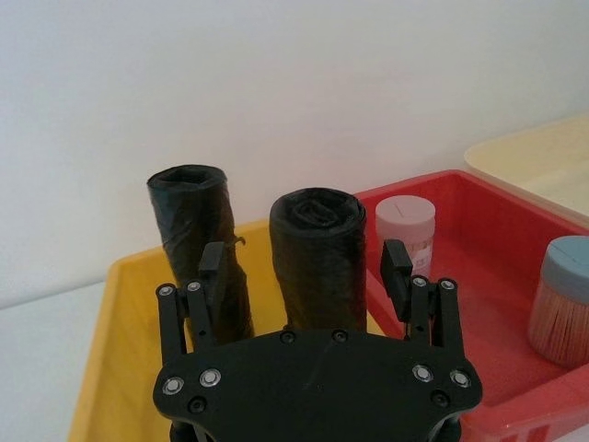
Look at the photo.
(1) Is the spot at (386, 88) in front of the garbage bag near (317, 250), as seen from the camera?
Solution: No.
(2) Can you tell how far the spot at (136, 425) is from the camera? Roughly is fine.
Solution: 252 mm.
(3) what is distance of the spot at (38, 423) to the camera
Roughly is fine.
Solution: 289 mm.
